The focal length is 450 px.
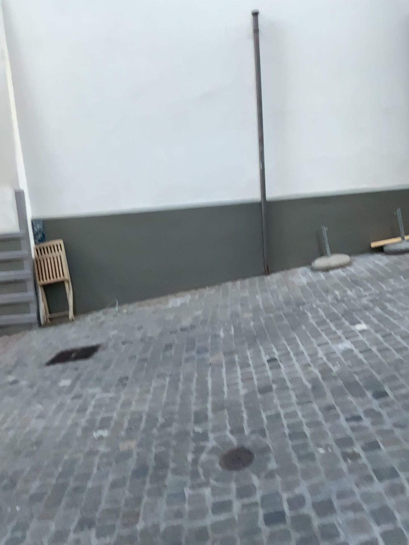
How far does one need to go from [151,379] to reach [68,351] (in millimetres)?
1591

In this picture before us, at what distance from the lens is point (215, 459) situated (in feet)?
7.74

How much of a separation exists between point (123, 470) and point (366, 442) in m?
1.27

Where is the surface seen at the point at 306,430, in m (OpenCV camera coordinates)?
(0.55, 0.88, 2.43)

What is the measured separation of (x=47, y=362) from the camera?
14.9ft

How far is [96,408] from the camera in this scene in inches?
128

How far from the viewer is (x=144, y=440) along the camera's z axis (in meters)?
2.69

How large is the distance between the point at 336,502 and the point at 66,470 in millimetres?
1502

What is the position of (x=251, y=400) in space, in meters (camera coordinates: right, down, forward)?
(0.30, 0.85, 2.87)

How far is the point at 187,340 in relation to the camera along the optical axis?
4262 mm

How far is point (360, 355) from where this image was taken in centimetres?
309

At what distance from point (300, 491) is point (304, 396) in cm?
80

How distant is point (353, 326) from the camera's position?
362 cm

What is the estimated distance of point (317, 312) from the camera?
4.14m

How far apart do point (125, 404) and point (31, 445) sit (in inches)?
25.5

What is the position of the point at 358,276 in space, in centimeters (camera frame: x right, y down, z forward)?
(167, 11, 491)

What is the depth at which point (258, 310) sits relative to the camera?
4633 millimetres

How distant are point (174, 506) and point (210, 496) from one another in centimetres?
17
